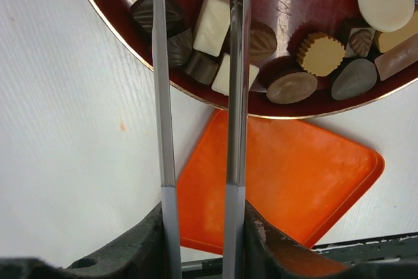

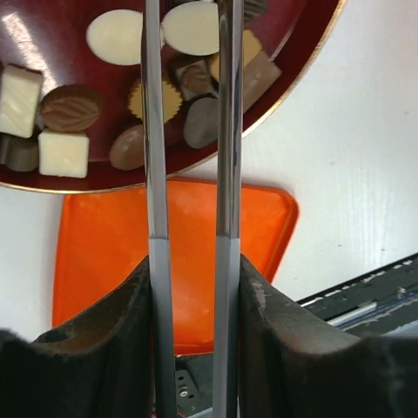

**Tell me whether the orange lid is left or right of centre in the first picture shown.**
right

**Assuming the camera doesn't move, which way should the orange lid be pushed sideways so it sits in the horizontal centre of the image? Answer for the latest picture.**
right

